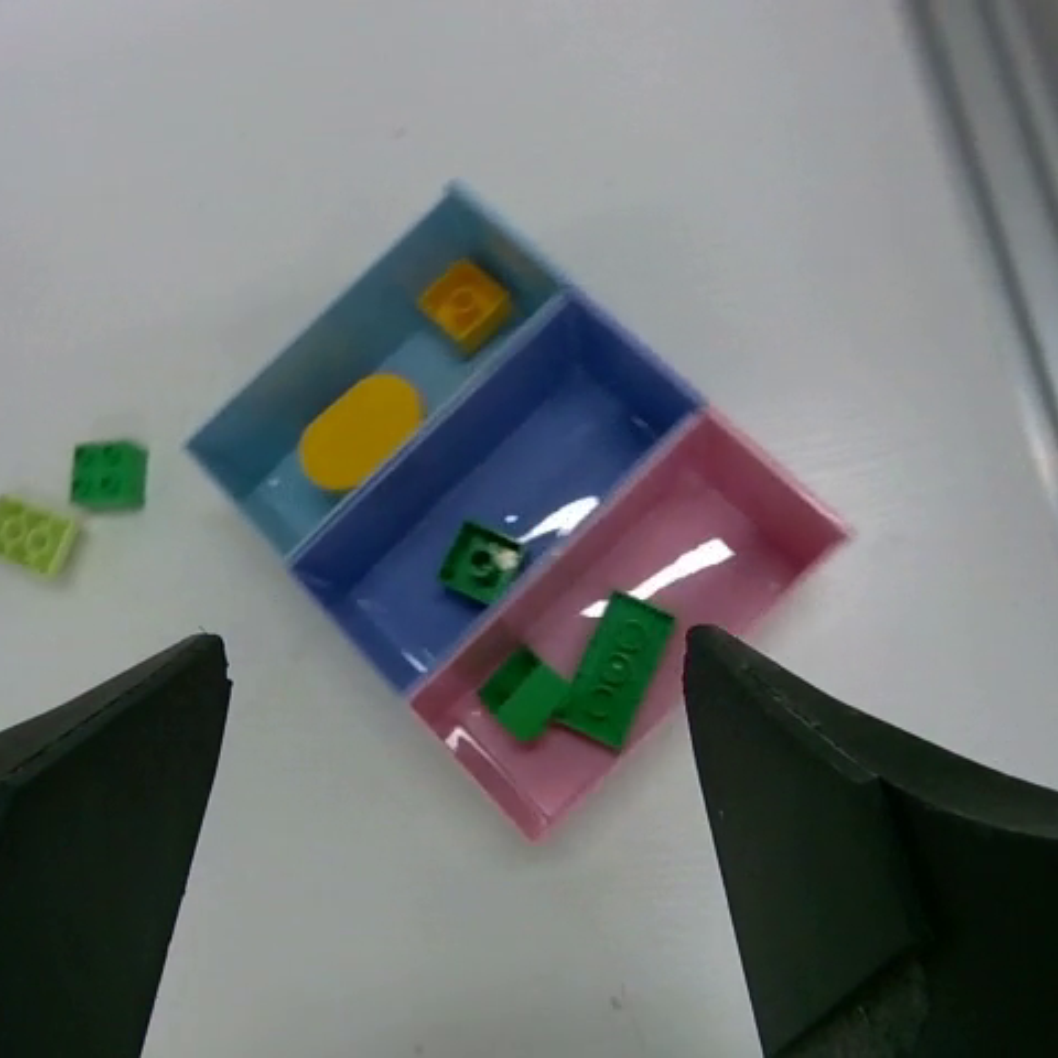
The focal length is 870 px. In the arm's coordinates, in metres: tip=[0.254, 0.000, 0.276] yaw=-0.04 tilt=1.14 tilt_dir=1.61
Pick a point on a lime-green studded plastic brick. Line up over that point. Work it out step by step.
Lime-green studded plastic brick: pixel (27, 534)
Going straight down, the gripper lands at: (574, 719)
Error right in the picture ~ -0.271 m
Error up in the picture ~ 0.096 m
Picture right, in the arm's axes = (cos(yaw), sin(yaw)) = (cos(-0.04), sin(-0.04)) = (0.999, -0.040)
Picture up, in the arm's axes = (-sin(yaw), cos(yaw)) = (0.040, 0.999)
Move = error right * picture right + error up * picture up = -0.271 * (0.999, -0.040) + 0.096 * (0.040, 0.999) = (-0.267, 0.107) m
Goal = tip + move = (0.254, 0.000) + (-0.267, 0.107) = (-0.013, 0.107) m
Distance to move = sqrt((-0.267)**2 + 0.107**2) = 0.288 m
Lined up to begin with (within 0.02 m)? 0.288 >= 0.02, so no
